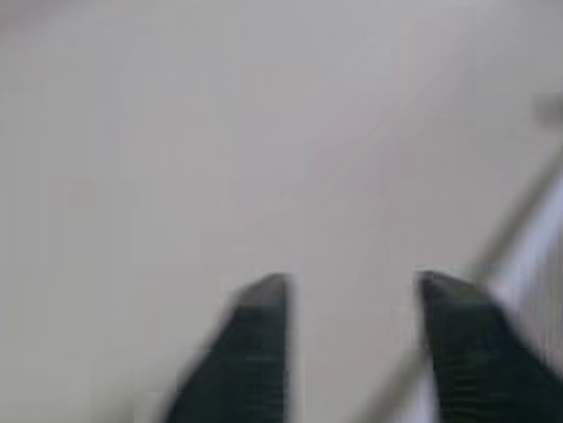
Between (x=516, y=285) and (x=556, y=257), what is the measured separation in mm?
19

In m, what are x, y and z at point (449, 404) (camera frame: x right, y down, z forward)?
(0.024, 0.027, 0.072)

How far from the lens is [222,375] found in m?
0.068

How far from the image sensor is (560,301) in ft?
0.487

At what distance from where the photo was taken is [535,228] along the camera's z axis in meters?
0.172

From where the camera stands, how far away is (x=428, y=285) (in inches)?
3.85

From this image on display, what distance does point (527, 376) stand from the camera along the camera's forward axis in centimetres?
6.4

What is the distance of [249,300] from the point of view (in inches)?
3.37

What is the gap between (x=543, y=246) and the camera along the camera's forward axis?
0.165m

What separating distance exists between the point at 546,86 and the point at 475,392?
0.671ft

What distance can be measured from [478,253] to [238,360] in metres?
0.120

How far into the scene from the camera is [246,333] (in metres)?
0.075

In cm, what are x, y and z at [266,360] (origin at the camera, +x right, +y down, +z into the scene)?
(-0.2, 2.0, 7.1)

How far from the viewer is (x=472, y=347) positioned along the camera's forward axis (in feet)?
0.231

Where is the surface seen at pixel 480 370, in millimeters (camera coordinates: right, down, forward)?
(26, 21, 67)
